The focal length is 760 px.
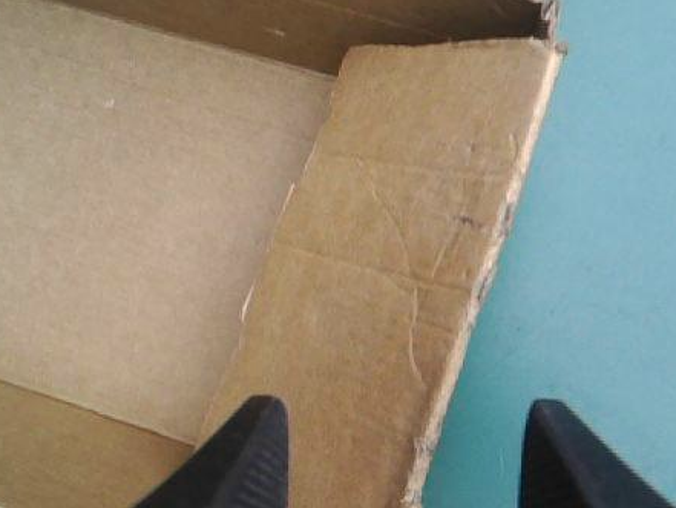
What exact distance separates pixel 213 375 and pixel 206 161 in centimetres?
9.4

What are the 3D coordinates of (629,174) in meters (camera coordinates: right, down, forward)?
(0.129, -0.035, 0.328)

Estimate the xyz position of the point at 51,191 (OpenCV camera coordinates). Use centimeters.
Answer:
(-12.7, -2.8, 34.9)

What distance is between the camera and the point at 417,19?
26.4cm

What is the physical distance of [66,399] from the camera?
334 millimetres

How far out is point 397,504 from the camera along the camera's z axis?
0.656 ft

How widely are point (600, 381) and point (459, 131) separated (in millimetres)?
144

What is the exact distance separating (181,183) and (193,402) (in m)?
0.096

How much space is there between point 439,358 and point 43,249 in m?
0.212

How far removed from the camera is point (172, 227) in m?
0.339

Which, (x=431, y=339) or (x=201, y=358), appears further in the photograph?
(x=201, y=358)

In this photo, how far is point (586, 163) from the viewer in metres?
0.332

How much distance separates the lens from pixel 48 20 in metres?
0.363

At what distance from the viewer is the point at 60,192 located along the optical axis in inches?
13.72

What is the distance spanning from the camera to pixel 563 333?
0.321 metres

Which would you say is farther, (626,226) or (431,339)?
(626,226)

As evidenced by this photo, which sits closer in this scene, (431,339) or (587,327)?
(431,339)

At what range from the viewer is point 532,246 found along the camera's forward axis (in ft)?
1.080

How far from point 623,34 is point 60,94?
0.257 meters

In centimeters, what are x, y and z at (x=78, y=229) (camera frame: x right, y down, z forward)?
(-11.3, -1.1, 34.5)
